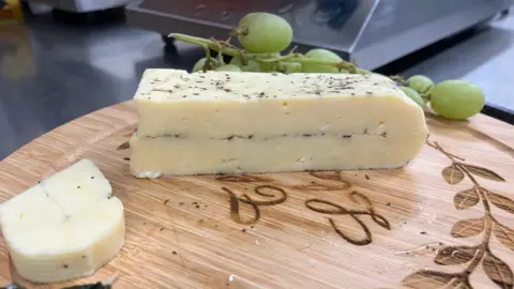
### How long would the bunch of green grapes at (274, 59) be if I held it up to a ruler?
Judging from the image, the bunch of green grapes at (274, 59) is about 150 mm long.

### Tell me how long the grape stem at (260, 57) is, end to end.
Lengthwise, the grape stem at (260, 57) comes in at around 91 mm.

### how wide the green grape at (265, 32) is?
Width-wise, the green grape at (265, 32) comes in at 18 mm.

